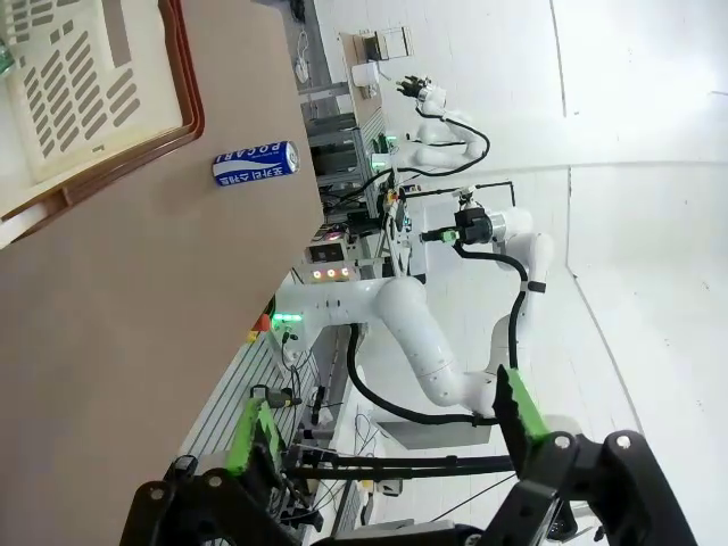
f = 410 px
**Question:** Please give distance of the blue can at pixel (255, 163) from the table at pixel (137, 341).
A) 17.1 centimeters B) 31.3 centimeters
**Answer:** B

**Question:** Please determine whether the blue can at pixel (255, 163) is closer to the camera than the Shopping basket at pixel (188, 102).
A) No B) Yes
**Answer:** A

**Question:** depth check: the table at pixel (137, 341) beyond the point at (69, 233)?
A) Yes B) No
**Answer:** A

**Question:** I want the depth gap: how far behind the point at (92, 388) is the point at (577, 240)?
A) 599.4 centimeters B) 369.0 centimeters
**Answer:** B

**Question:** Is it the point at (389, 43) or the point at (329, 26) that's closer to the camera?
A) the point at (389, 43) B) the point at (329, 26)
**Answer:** A

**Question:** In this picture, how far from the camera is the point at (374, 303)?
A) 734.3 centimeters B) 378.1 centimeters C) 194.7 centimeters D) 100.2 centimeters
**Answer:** D

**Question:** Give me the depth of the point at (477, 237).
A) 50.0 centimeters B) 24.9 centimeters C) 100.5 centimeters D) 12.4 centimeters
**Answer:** C

